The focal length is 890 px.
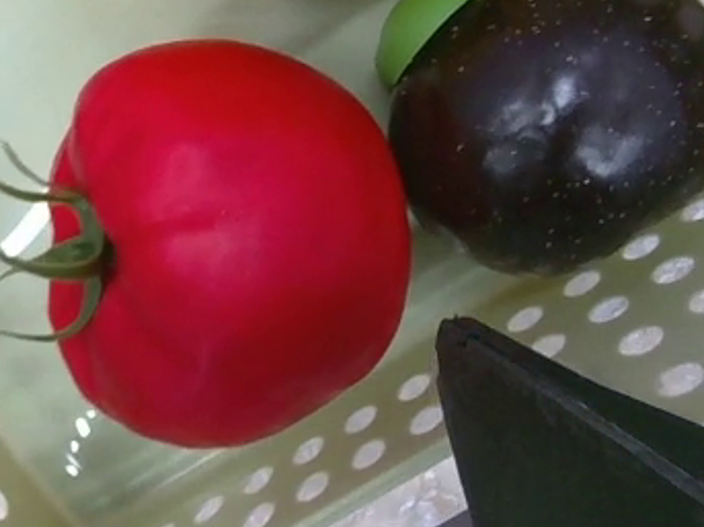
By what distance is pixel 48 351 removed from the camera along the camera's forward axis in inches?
8.99

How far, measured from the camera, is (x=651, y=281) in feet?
0.627

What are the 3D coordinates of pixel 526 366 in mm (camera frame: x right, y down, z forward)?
(23, 14, 128)

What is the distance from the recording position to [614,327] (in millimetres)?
185

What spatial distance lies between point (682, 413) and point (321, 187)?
0.225ft

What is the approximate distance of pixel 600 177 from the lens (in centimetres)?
16.4

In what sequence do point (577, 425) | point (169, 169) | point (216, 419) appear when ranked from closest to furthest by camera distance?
1. point (577, 425)
2. point (169, 169)
3. point (216, 419)

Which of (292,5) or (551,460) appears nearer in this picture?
(551,460)

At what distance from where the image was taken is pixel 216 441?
0.178 m

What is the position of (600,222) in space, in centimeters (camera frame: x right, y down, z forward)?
(4.3, -0.8, 16.9)

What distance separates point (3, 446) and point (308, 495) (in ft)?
0.292

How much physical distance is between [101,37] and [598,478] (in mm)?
156

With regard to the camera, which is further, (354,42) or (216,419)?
(354,42)

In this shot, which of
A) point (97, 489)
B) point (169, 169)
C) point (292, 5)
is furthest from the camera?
point (97, 489)

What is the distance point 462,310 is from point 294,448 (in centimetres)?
5.3

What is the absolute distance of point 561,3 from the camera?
0.537ft

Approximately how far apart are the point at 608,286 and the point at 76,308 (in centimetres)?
11.0

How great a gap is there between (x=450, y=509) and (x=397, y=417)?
37 mm

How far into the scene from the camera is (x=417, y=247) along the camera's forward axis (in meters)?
0.225

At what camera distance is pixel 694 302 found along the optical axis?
17.9 cm

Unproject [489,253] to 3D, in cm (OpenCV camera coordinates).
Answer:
(2.6, -0.2, 18.2)

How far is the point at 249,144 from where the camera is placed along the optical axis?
0.151 m

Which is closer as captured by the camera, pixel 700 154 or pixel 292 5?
pixel 700 154
